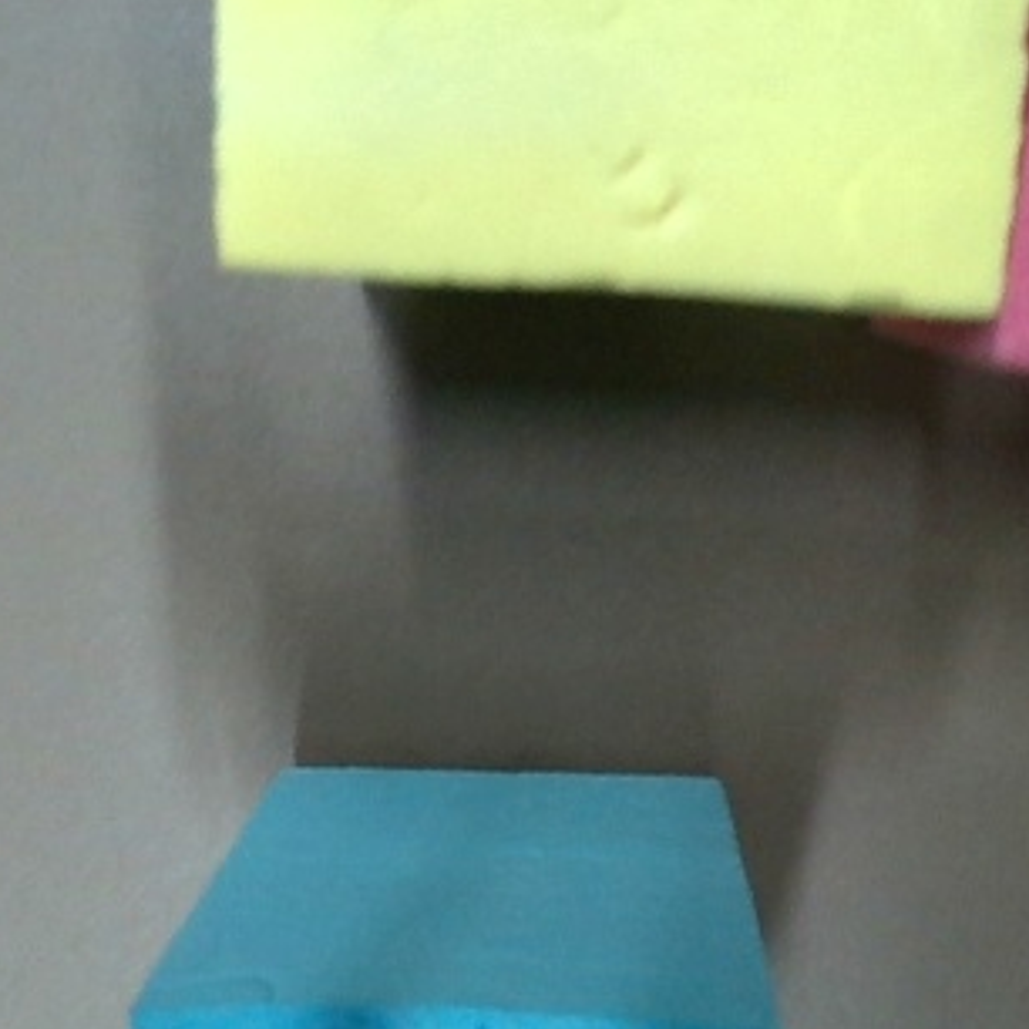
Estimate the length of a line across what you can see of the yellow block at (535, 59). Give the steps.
Physical size ≈ 6.1 cm
Endpoints: (216, 49), (1022, 76)
Size in the image = √((1022 - 216)² + (76 - 49)²) = 806 px
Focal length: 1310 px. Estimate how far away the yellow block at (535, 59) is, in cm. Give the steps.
Distance = focal length · physical size / size in the image = 1310 · 6.1 / 806 = 9.9 cm
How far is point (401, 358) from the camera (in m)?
0.162
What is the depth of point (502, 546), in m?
0.168
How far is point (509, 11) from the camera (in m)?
0.098
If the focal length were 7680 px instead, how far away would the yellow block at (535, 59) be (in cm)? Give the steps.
Distance = focal length · physical size / size in the image = 7680 · 6.1 / 806 = 58.1 cm
